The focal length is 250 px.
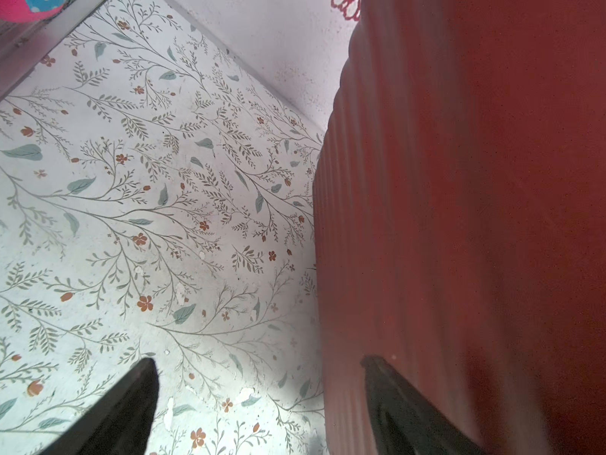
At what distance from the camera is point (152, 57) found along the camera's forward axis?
375 mm

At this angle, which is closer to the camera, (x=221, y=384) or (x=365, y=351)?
(x=365, y=351)

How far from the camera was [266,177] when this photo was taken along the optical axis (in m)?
0.462

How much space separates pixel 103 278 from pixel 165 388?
142 mm

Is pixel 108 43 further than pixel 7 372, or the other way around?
pixel 108 43

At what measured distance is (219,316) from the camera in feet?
1.128

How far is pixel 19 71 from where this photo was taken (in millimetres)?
258

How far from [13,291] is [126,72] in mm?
304

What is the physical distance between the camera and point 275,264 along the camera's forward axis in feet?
1.402

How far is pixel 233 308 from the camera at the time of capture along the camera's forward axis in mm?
360

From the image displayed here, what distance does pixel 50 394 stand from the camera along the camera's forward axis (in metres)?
0.218

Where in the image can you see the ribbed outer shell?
(493, 196)

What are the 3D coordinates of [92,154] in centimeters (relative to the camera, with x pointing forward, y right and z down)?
(28.7, -26.7, -8.7)

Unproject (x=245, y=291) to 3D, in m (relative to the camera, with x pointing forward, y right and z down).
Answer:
(0.379, -0.090, 0.091)

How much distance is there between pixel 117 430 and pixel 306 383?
0.387 meters

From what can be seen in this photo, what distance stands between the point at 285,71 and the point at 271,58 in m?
0.038

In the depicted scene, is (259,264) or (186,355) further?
(259,264)

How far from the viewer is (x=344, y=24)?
46.3cm
